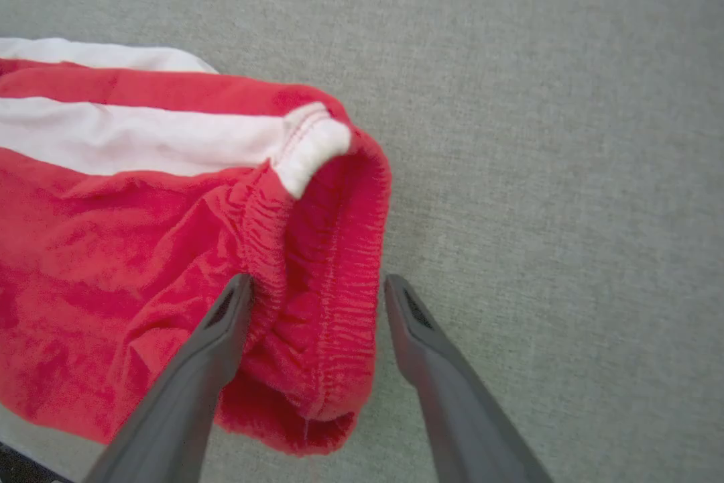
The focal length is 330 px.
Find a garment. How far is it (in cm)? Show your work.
Position in the image: (116, 175)
Opposite edges: (87, 437), (160, 48)
Apparent span = √((160 − 87)² + (437 − 48)²) = 396 px
Physical span ≈ 16.9 cm
Distance = focal length × physical span ÷ apparent span = 330 × 16.9 ÷ 396 = 14.1 cm
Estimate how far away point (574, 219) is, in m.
0.125
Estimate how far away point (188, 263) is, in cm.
12.7
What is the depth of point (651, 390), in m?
0.114
